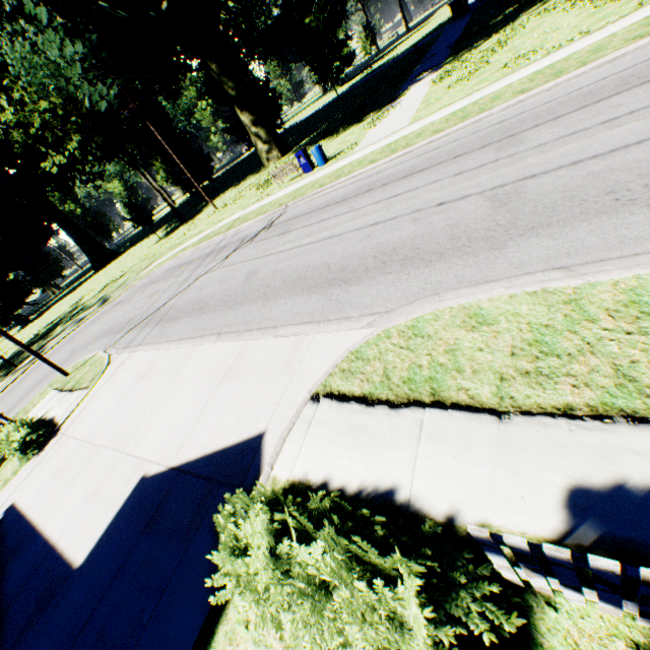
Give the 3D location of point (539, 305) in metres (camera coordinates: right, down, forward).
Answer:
(2.86, -0.26, 4.32)

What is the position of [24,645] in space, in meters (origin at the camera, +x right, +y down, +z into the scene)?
(-4.56, 4.86, 4.93)

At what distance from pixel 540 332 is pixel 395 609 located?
3362 millimetres

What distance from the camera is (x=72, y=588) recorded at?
526 centimetres

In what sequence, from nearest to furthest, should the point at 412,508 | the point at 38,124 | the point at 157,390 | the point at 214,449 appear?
the point at 412,508 → the point at 214,449 → the point at 157,390 → the point at 38,124

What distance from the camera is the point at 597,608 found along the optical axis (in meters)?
2.37

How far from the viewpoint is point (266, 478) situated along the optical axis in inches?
184

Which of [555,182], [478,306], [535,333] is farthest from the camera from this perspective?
[555,182]

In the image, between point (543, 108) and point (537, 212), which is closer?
point (537, 212)

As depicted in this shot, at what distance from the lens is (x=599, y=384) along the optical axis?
3.29m

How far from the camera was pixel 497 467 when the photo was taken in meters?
3.25

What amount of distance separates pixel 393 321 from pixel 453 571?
3.63 metres

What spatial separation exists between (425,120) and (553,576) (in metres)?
15.6

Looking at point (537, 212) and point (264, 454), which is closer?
point (264, 454)

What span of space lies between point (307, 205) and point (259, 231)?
2754 mm

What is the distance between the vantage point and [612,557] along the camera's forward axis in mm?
2436

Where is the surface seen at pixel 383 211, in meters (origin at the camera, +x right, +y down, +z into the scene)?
(1.69, -3.29, 9.43)

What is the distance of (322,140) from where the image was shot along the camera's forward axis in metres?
25.4

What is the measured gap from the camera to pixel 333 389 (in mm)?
5219

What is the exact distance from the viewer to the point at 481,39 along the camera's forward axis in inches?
813

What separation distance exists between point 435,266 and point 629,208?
2.86 m

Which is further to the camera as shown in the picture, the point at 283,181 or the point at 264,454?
the point at 283,181

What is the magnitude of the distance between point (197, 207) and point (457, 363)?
1666 inches
